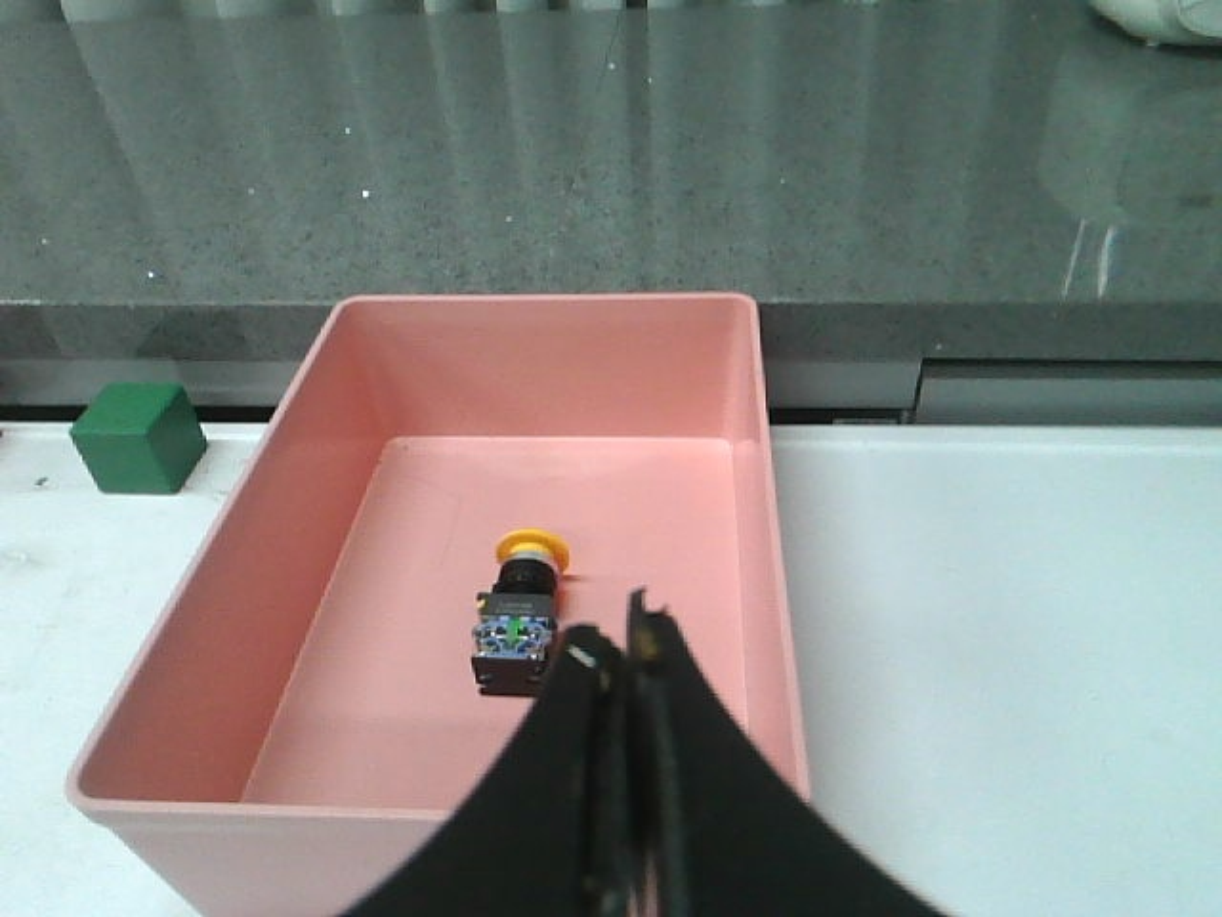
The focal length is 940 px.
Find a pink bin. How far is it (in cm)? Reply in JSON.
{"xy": [294, 726], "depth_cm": 43.7}
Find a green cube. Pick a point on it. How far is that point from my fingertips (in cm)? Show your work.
Where the fingertips would meet: at (629, 694), depth ~ 11.7 cm
Green cube: at (138, 438), depth ~ 54.4 cm
Ahead = object depth - fingertip depth = 54.4 - 11.7 = 42.7 cm
Right of the fingertips ~ -27.1 cm
Down from the fingertips ~ -3.1 cm
Straight-line distance = sqrt(ahead**2 + right**2 + down**2) = sqrt(42.7**2 + (-27.1)**2 + (-3.1)**2) = 50.7 cm
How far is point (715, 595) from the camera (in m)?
0.49
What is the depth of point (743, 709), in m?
0.43
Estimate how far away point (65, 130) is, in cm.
78.5
